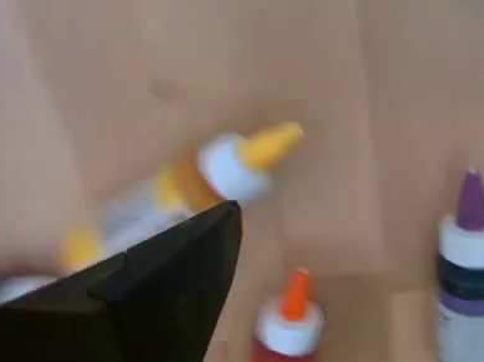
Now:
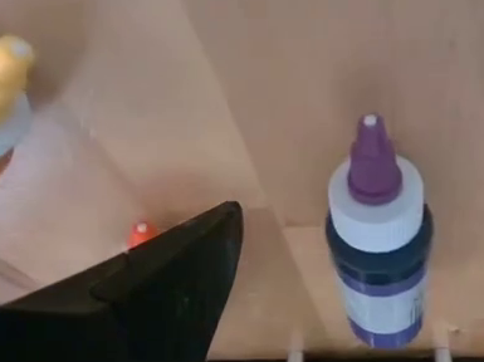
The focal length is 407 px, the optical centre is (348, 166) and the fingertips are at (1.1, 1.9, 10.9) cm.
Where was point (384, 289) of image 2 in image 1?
[476, 307]
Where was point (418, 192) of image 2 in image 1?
out of view
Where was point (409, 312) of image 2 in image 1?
out of view
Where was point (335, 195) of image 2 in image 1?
[445, 225]
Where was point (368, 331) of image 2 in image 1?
out of view
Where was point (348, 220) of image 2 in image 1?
[455, 237]
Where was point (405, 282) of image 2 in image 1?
out of view
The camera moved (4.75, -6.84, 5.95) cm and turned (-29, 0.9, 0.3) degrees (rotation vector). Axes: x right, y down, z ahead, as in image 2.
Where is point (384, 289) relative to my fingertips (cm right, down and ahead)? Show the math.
In image 1: (476, 307)
Lens distortion: small
Without the rotation = (476, 307) rotated by (29, -0.9, -0.3) degrees = (464, 94)
Parallax in y = 94 − 289 = -195 px
Pixels from centre = 94 − 166 = -72 px
Depth = (focal length × move down − pixels from centre × move ahead) / parallax = (407 × (-6.84) − (-72) × 5.95) / (-195) = (-2783.88 − (-428.4)) / (-195) = -2355.48 / (-195) = 12.1 cm
Right of the camera = (x − centre x) × depth / focal length = (384 − 348) × 12.1 / 407 = 1.1 cm
Down from the camera = (y − centre y) × depth / focal length = (289 − 166) × 12.1 / 407 = 3.7 cm
Offset = (right, down, depth) − fingertips = (1.1, 3.7, 12.1) − (1.1, 1.9, 10.9) = (0.0, 1.8, 1.2) cm
Between the fingers? no
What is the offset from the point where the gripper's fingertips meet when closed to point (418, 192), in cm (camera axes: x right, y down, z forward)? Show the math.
In image 1: out of view, so can't triangulate
Depth ≈ 11.2 cm
Right of the camera = (x − centre x) × depth / focal length = (418 − 348) × 11.2 / 407 = 1.9 cm
Down from the camera = (y − centre y) × depth / focal length = (192 − 166) × 11.2 / 407 = 0.7 cm
Offset = (right, down, depth) − fingertips = (1.9, 0.7, 11.2) − (1.1, 1.9, 10.9) = (0.8, -1.2, 0.3) cm
Between the fingers? maybe
